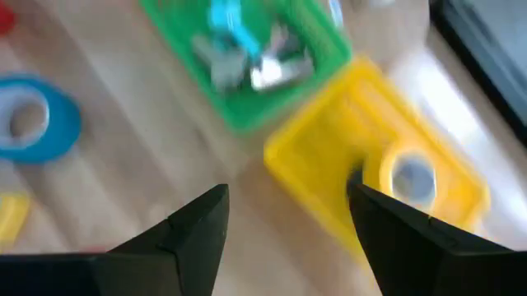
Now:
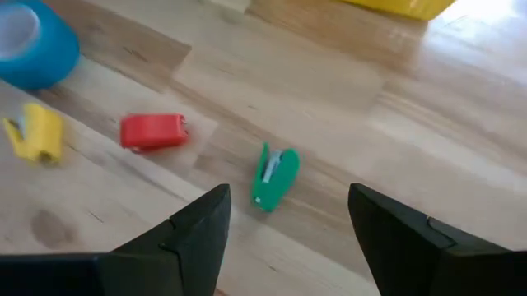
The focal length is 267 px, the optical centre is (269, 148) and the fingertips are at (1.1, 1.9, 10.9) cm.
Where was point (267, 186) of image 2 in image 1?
out of view
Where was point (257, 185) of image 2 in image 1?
out of view
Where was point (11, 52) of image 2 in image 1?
[14, 138]
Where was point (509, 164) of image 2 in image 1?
out of view
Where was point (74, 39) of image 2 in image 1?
[77, 125]
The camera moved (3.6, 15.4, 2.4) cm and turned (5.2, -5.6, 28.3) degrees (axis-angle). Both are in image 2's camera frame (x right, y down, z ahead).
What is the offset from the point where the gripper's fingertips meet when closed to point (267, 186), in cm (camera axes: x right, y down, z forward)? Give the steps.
In image 1: out of view, so can't triangulate
Depth ~ 15.4 cm
Right of the camera = (x - centre x) * depth / focal length = (267 - 269) * 15.4 / 267 = -0.1 cm
Down from the camera = (y - centre y) * depth / focal length = (186 - 148) * 15.4 / 267 = 2.2 cm
Offset = (right, down, depth) - fingertips = (-0.1, 2.2, 15.4) - (1.1, 1.9, 10.9) = (-1.2, 0.3, 4.5) cm
Between the fingers? no
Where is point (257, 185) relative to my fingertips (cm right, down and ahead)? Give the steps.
In image 1: out of view, so can't triangulate
Depth ~ 15.5 cm
Right of the camera = (x - centre x) * depth / focal length = (257 - 269) * 15.5 / 267 = -0.7 cm
Down from the camera = (y - centre y) * depth / focal length = (185 - 148) * 15.5 / 267 = 2.1 cm
Offset = (right, down, depth) - fingertips = (-0.7, 2.1, 15.5) - (1.1, 1.9, 10.9) = (-1.8, 0.2, 4.6) cm
Between the fingers? no
